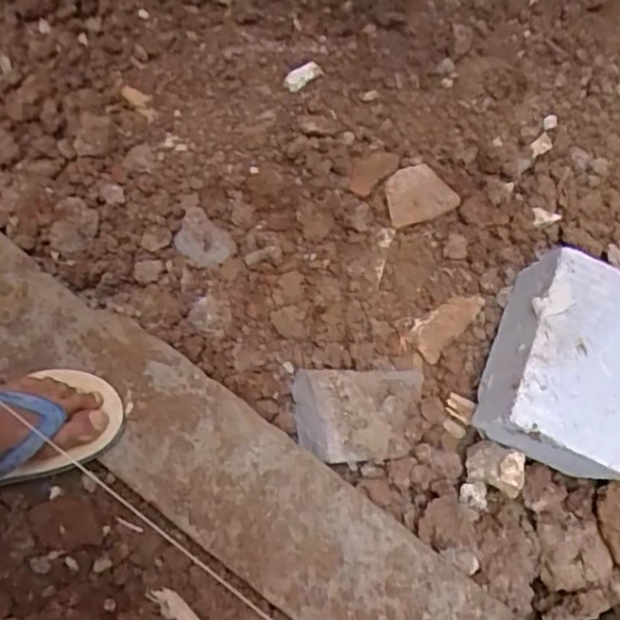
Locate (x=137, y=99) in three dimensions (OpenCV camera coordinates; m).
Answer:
(-0.240, -0.293, 0.856)

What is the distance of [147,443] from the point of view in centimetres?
65.5

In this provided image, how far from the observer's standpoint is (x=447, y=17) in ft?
2.63

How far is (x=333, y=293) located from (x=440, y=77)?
33.1 centimetres

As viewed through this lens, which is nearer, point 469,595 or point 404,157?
point 469,595

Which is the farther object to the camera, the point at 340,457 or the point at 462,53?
the point at 462,53

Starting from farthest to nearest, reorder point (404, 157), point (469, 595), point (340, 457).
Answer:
1. point (404, 157)
2. point (340, 457)
3. point (469, 595)

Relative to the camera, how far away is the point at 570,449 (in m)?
0.58

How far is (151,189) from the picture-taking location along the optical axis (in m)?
0.80

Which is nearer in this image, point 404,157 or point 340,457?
point 340,457

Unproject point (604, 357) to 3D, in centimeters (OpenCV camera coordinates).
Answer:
(28.9, 4.7, 60.4)

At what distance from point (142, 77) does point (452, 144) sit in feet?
1.46

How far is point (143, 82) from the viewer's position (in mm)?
872

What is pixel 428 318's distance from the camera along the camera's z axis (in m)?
0.72

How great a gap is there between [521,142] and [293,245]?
1.025ft

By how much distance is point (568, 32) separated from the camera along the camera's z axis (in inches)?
33.15

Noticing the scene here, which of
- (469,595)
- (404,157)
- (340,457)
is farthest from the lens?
(404,157)

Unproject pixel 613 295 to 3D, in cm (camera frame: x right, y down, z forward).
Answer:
(30.3, -1.5, 61.3)

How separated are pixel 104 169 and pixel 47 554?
46.3 cm

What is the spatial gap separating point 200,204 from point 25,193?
0.776ft

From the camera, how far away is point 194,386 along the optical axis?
26.63 inches

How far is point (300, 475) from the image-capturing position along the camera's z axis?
63.9 centimetres

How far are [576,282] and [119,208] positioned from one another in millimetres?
550
